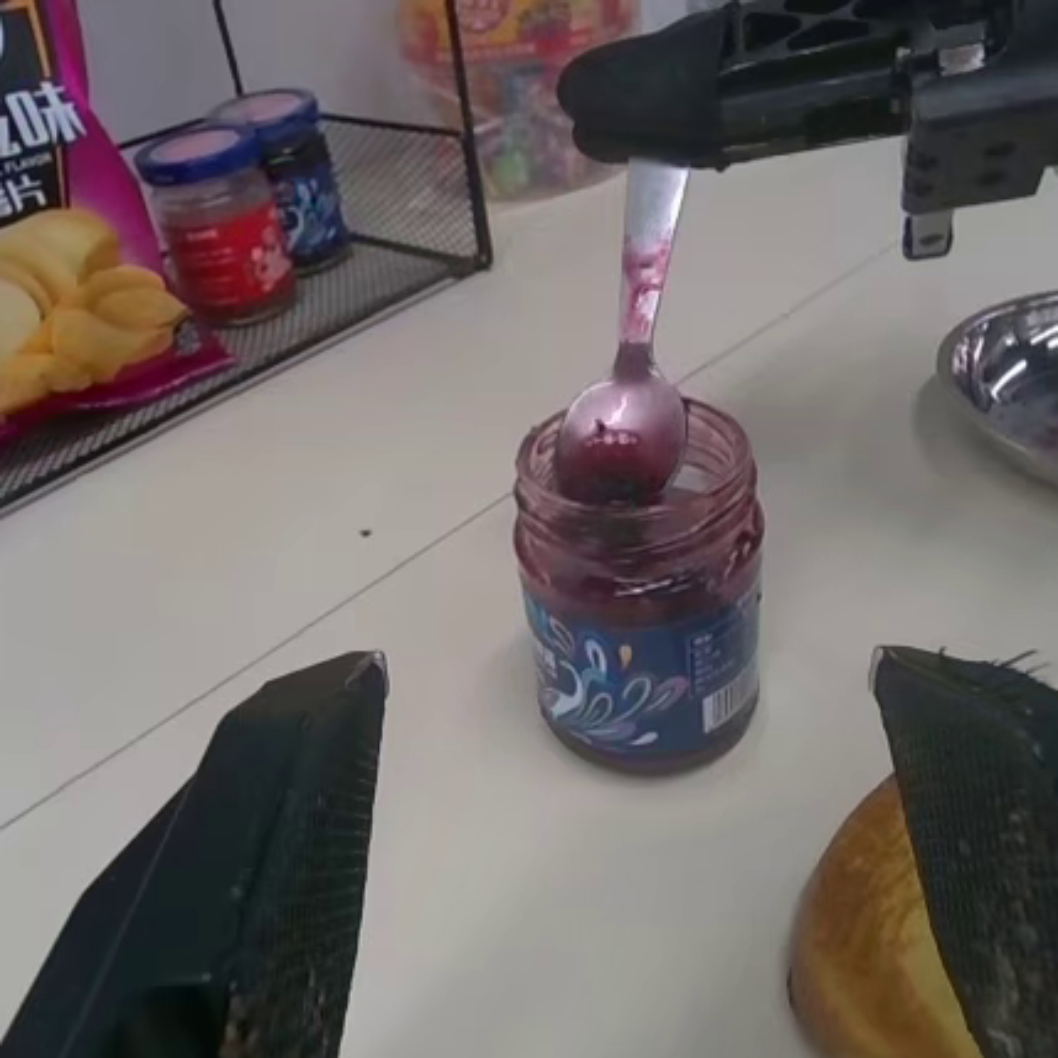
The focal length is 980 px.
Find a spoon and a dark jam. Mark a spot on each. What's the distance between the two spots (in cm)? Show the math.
Spoon: at (620, 437), depth: about 20.6 cm
Dark jam: at (642, 593), depth: about 20.3 cm
Gap in the image plane: about 3.3 cm
Depth gap = 20.6 - 20.3 = 0.3 cm
Straight-line distance = sqrt(gap in the image plane^2 + depth gap^2) = sqrt(3.3^2 + 0.3^2) = 3.3 cm
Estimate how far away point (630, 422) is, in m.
0.207
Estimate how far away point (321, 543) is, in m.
0.333
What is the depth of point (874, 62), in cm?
19.4
